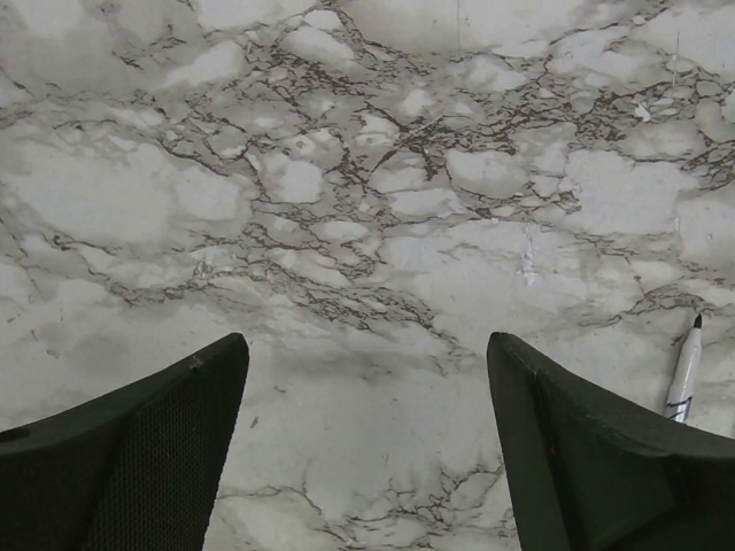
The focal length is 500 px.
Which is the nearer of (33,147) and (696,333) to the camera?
(696,333)

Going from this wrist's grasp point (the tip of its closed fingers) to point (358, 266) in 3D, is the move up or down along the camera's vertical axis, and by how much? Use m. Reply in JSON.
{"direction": "up", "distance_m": 0.024}

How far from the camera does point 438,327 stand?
0.237 meters

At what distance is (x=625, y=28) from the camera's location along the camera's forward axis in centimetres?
24.1

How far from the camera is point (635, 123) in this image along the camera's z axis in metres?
0.238

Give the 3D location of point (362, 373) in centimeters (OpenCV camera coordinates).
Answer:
(-0.2, 4.7, 23.8)

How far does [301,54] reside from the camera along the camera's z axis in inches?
9.69

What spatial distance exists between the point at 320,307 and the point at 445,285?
0.060m

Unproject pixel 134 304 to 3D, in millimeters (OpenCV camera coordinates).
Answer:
(-111, 14, 243)

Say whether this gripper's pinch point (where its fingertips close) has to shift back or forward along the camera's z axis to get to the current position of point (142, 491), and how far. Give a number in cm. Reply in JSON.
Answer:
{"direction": "back", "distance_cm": 6.3}

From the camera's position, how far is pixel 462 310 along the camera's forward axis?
0.778ft

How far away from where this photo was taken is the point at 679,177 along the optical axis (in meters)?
0.236

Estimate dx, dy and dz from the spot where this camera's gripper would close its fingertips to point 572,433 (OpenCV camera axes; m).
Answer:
(0.034, 0.006, -0.068)

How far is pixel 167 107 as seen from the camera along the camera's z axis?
24.7 centimetres

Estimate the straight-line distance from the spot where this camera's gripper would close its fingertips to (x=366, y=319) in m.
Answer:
0.090

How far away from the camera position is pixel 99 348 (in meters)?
0.243

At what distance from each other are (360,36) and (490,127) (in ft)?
0.258

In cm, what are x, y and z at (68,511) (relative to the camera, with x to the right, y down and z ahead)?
(-4.0, 3.1, 6.7)

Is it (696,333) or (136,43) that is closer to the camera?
(696,333)

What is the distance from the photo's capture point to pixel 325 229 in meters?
0.242

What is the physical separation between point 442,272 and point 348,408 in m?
0.079

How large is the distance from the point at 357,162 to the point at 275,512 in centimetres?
17.2

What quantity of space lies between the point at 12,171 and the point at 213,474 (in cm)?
20.9

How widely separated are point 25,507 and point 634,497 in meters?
0.074
